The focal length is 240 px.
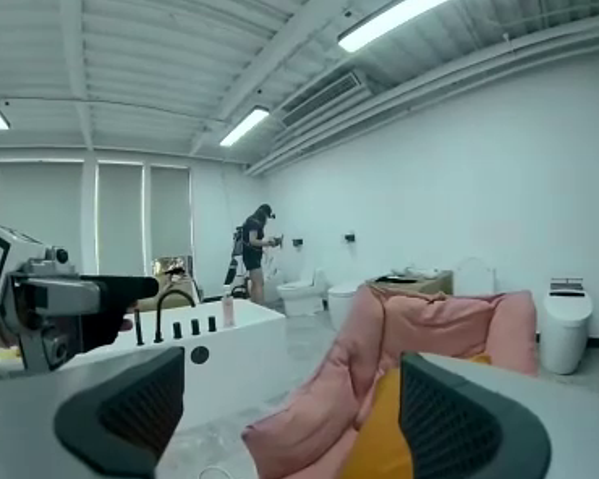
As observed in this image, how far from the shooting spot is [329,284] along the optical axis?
366.6cm

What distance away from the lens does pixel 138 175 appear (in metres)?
3.64

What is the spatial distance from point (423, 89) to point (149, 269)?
4.52 m

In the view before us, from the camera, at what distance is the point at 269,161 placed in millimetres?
4124

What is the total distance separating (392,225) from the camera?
2.86m

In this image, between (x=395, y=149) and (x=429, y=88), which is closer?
(x=429, y=88)

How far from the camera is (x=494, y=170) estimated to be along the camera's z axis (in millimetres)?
1942

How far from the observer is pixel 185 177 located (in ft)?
13.51

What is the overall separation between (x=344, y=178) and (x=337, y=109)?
1.01 m

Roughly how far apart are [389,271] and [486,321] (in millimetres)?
2313

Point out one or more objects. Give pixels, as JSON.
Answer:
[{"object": "pillow", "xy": [373, 471]}, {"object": "person", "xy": [253, 254]}]

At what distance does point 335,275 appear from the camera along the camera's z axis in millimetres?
3594

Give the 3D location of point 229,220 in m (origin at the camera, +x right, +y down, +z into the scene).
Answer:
(-1.348, -0.357, 4.537)

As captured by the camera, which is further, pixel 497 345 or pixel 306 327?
pixel 306 327

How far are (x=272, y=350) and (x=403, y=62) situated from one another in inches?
116.66

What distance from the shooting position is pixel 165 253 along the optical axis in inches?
151.08

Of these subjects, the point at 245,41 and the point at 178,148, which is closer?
the point at 245,41

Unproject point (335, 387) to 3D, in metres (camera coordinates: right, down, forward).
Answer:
(0.119, 0.469, 0.704)
